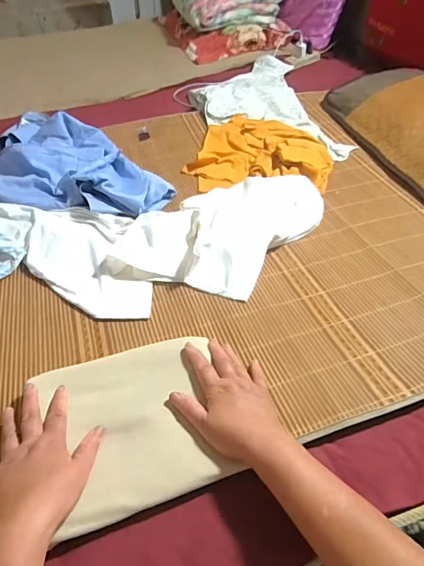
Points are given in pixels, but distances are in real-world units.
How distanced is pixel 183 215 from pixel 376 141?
57.1 cm

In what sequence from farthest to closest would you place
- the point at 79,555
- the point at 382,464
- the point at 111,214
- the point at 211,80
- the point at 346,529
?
the point at 211,80
the point at 111,214
the point at 382,464
the point at 79,555
the point at 346,529

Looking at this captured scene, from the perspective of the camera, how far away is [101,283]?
28.34 inches

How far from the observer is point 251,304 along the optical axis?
68.2 cm

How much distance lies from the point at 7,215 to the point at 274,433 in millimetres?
684

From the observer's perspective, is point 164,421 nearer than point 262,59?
Yes

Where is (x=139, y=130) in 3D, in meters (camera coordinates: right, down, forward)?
(-0.200, -0.423, 1.151)

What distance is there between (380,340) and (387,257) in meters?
0.199

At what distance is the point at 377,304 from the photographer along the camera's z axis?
0.666 m

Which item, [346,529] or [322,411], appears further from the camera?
[322,411]

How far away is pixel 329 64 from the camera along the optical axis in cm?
148.1

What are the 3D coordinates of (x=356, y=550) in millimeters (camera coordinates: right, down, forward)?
(120, 222, 357)

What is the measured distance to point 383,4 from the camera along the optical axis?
4.202 ft

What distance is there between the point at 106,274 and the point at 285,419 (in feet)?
1.288

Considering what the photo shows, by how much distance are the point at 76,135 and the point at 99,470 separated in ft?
2.767

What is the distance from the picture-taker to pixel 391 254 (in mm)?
755

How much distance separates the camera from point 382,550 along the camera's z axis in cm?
35.0

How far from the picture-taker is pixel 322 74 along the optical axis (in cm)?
143.0

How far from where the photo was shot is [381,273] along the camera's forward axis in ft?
2.358

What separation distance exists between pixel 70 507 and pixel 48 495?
0.033 metres

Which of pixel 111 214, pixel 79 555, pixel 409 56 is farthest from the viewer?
pixel 409 56

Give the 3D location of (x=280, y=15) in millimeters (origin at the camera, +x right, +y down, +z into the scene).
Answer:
(280, -1092, 1677)

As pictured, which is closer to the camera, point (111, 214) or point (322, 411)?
point (322, 411)
